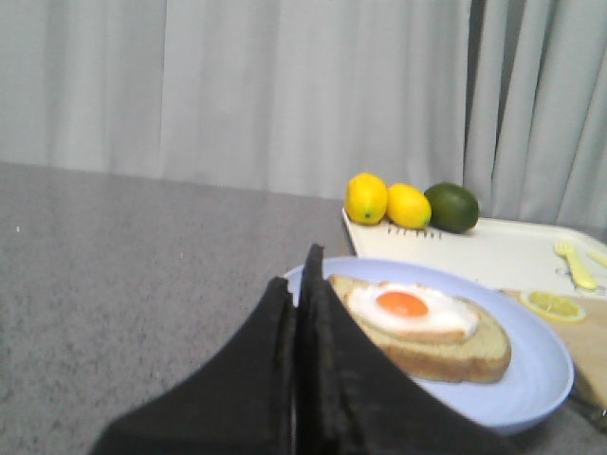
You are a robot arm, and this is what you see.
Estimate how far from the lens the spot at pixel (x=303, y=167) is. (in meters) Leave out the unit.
0.803
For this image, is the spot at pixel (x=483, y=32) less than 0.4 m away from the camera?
No
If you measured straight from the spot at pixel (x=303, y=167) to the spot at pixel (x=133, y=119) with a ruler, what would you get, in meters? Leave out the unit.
0.291
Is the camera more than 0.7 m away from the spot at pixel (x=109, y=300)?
No
